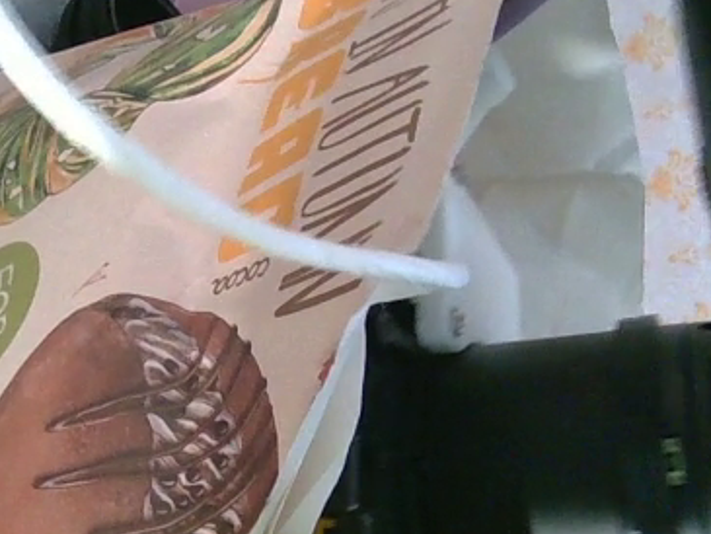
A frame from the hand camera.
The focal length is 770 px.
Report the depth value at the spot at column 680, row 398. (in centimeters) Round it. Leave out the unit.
13
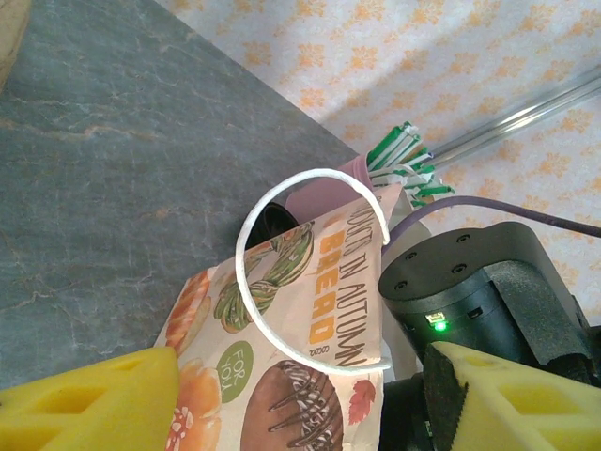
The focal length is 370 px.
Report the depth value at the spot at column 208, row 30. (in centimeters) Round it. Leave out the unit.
59
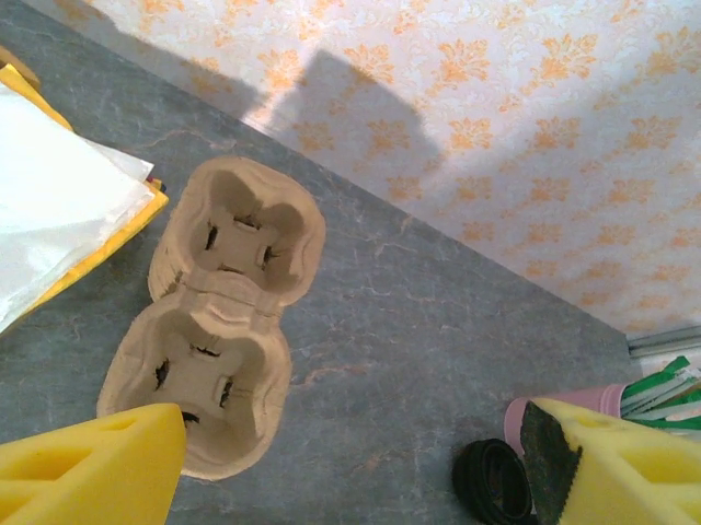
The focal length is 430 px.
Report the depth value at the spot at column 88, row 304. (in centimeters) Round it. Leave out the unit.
37
